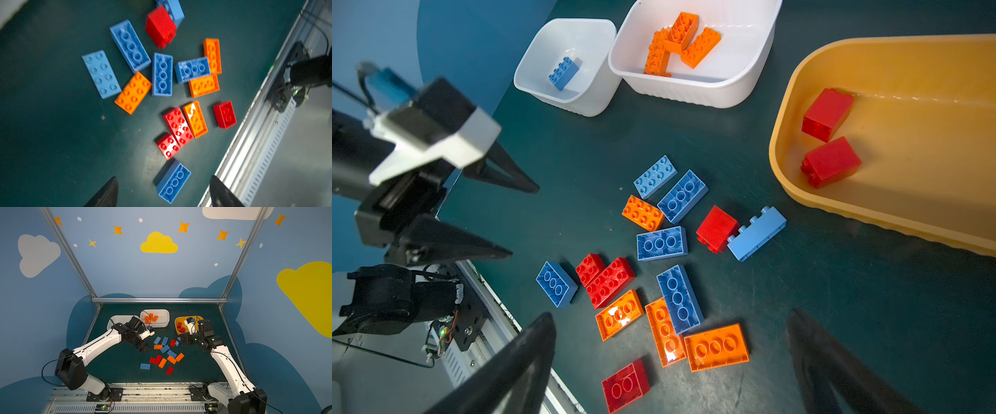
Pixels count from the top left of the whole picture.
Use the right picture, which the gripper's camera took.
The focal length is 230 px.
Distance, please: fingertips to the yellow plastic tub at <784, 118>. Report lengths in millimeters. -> 238 millimeters, roughly.
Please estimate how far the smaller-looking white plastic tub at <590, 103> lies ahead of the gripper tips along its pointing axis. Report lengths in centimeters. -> 37.5 centimeters from the fingertips.
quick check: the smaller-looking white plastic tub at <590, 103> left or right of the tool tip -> Easy: left.
